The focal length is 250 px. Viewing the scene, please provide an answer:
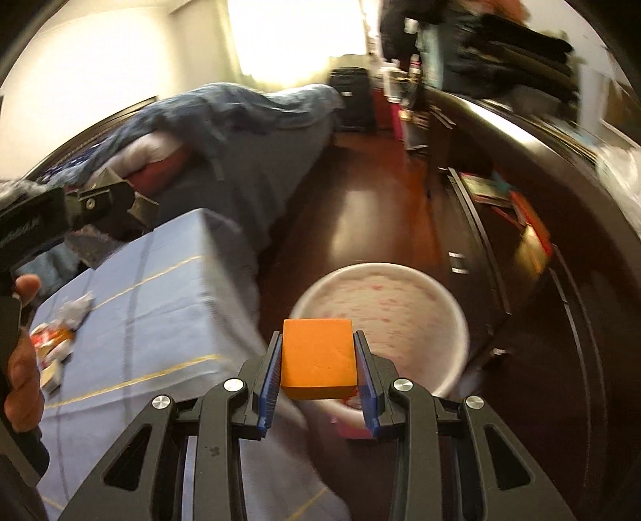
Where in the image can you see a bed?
(224, 132)

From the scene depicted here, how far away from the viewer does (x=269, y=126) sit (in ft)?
2.540

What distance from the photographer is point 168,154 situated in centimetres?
45.1

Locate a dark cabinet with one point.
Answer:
(541, 225)

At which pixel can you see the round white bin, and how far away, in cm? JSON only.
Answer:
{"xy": [381, 313], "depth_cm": 41.6}

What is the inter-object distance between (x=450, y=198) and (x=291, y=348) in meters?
0.841

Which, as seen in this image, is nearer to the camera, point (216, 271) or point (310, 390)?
point (310, 390)

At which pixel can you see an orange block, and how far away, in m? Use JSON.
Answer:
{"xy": [319, 357], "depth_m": 0.105}

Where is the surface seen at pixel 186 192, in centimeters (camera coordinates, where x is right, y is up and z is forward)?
(-32.3, 20.5, 52.7)

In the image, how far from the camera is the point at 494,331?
356 mm

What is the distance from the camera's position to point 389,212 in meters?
1.200

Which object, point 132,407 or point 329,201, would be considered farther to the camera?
point 329,201

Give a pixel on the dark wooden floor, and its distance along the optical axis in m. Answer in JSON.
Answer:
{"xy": [361, 217], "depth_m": 1.200}

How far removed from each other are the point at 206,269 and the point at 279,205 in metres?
0.726

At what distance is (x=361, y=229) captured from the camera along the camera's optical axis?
3.712 feet

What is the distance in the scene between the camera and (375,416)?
0.210ft

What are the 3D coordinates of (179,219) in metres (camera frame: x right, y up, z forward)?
(-0.254, 0.104, 0.396)

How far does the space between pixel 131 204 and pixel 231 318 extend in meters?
0.219

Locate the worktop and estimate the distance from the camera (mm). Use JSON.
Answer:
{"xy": [160, 305], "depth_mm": 247}

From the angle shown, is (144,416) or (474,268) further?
(474,268)

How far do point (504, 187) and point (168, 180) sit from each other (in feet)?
3.100

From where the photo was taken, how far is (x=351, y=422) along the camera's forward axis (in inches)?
8.44

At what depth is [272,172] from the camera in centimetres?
90.0
